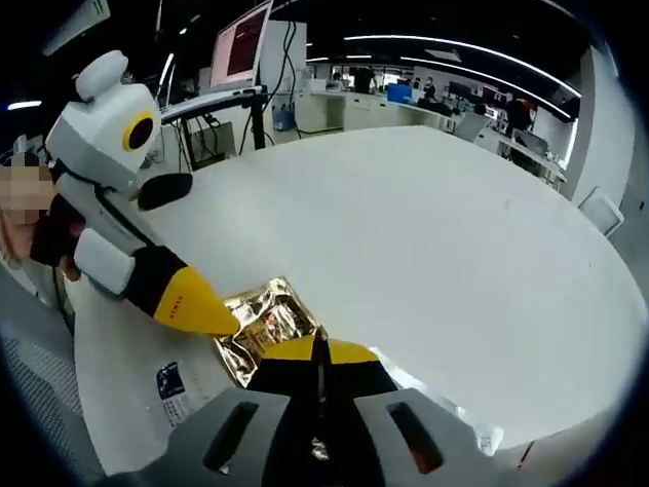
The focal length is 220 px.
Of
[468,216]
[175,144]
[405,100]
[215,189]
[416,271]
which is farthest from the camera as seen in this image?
[405,100]

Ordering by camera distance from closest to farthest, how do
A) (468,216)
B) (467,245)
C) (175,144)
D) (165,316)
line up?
(165,316)
(467,245)
(468,216)
(175,144)

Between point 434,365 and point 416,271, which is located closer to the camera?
point 434,365

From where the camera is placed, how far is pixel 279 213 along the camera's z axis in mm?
232

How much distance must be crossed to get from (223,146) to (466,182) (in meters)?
2.098

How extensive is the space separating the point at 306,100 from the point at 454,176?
3.323m

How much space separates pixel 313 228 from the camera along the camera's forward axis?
0.213 metres

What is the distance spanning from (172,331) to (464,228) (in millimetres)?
306

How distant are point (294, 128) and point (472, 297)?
3.725 m

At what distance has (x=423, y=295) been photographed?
152 millimetres

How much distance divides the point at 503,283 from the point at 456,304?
7.3 cm

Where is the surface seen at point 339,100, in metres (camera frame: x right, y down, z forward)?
(0.246, -2.313, 2.953)

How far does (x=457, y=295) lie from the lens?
151mm

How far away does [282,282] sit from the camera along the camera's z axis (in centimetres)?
16.0

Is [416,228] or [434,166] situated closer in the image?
[416,228]

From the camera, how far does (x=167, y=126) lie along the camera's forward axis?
1.106m

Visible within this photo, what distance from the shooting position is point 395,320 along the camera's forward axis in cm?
13.7

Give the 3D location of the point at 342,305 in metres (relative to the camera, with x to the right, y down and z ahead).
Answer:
(0.013, 0.043, 0.147)

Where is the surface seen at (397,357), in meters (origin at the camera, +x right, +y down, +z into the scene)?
(0.046, 0.070, 0.116)

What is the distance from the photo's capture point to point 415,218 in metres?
0.232

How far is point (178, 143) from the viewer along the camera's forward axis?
1.216 m

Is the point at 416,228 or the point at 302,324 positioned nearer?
the point at 302,324

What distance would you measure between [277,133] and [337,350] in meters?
3.747
